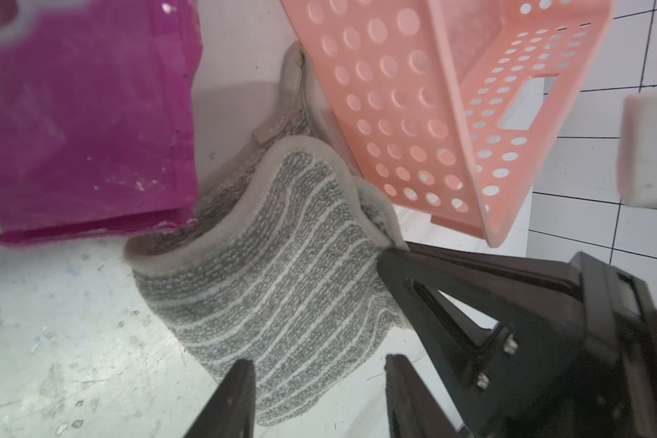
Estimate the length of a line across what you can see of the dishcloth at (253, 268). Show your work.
True size ~ 10.2 cm
Opposite edges: (175, 336), (360, 177)
Size in the image = sqrt((360 - 175)**2 + (336 - 177)**2) = 244 px
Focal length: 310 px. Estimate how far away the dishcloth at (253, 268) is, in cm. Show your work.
Depth = focal length * true size / size in the image = 310 * 10.2 / 244 = 13.0 cm
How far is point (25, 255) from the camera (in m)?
0.106
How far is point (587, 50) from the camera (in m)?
0.237
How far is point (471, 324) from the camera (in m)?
0.134
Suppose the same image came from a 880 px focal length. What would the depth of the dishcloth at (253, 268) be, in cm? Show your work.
Depth = focal length * true size / size in the image = 880 * 10.2 / 244 = 36.8 cm
